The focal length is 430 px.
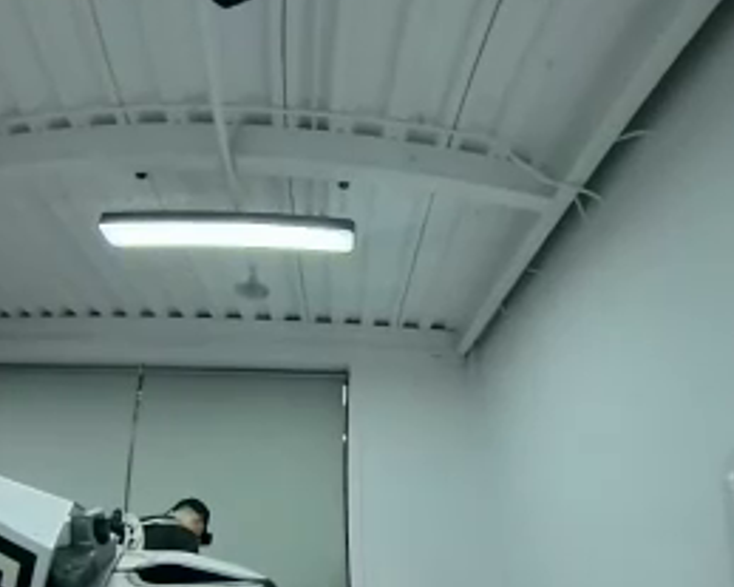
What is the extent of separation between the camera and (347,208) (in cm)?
236.8

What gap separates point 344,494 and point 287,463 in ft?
1.68

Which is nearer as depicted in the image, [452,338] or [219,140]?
[219,140]

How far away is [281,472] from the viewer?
129.44 inches

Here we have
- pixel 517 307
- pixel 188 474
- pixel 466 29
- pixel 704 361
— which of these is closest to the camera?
pixel 704 361

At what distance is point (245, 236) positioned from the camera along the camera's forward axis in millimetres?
2019

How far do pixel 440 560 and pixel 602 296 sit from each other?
7.382 ft

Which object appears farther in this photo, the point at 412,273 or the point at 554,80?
the point at 412,273

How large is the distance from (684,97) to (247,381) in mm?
3485

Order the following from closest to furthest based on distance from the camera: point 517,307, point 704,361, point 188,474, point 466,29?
1. point 704,361
2. point 466,29
3. point 517,307
4. point 188,474

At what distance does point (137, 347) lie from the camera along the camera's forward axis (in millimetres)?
3562

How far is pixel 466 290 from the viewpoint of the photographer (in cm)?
304.2

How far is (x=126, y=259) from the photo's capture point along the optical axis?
9.414ft

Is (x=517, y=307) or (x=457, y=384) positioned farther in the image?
(x=457, y=384)

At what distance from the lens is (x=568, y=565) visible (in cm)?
158.4

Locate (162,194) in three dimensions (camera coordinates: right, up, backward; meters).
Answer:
(-1.049, 0.522, -2.310)

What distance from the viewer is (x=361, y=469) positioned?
3075 mm

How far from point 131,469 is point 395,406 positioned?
7.138 feet

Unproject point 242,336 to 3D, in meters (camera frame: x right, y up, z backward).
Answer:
(-1.000, -0.315, -3.584)

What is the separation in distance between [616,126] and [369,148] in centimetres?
99.9

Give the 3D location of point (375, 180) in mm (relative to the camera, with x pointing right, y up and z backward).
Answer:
(26, 488, -1932)

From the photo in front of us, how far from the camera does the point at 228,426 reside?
11.371 feet

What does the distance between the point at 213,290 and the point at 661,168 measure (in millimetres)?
2861
